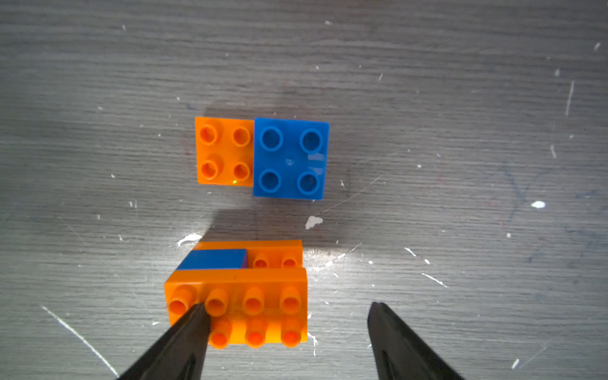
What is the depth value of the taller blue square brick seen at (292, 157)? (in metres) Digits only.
0.088

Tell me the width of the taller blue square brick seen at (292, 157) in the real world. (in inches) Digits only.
1.2

